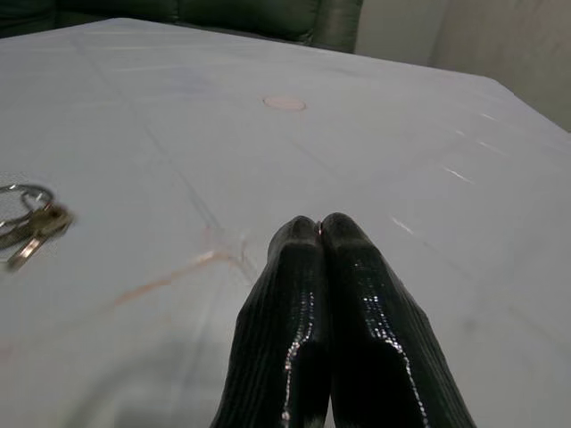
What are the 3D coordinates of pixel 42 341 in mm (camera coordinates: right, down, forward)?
(-89, 49, 132)

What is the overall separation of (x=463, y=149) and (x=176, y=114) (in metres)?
0.289

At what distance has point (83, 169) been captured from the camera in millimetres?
231

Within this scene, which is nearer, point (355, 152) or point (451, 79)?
point (355, 152)

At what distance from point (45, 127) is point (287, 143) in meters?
0.190

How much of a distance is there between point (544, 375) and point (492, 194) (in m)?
0.173

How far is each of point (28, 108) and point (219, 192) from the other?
197mm

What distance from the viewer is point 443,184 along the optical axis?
0.294 m

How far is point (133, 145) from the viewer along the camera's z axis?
0.888 feet

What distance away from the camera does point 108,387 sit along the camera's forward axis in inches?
4.77

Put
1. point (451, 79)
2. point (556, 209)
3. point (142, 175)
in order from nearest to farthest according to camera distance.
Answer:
point (142, 175), point (556, 209), point (451, 79)

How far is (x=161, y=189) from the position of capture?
0.225 meters

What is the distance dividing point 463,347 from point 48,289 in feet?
0.589

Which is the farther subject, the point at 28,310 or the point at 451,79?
the point at 451,79

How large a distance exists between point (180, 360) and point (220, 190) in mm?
122

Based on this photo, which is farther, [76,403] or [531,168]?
[531,168]

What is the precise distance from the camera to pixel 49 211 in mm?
183

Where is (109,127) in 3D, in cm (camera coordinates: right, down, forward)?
(-14.3, -6.5, 29.0)

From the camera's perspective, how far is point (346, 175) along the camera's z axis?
0.281 meters

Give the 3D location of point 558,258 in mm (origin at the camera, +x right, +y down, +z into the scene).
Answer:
(171, 31, 226)

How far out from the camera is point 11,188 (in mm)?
202

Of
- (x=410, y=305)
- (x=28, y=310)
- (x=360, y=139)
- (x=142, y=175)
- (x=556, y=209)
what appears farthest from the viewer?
(x=360, y=139)

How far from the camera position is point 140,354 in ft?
0.436
